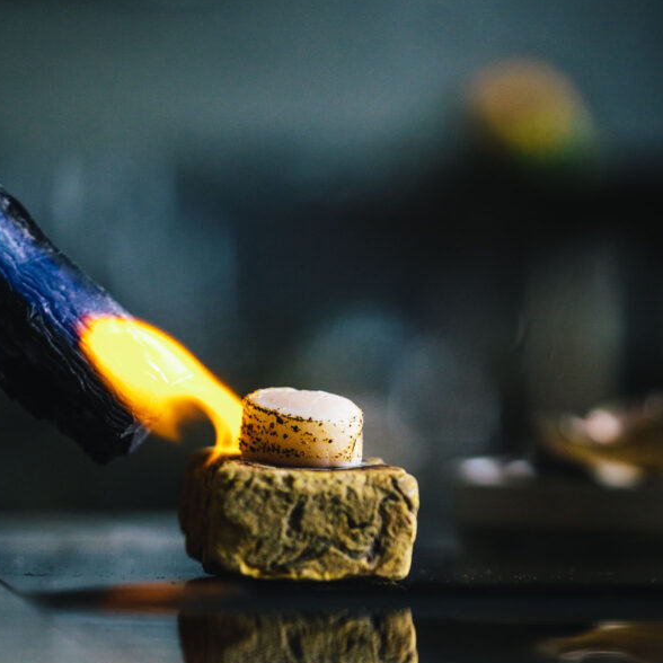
> How far from the camera would you say the green textured block near (299, 519) is?
587 mm
> Give the true size of the green textured block near (299, 519) along its longest axis.
75 mm
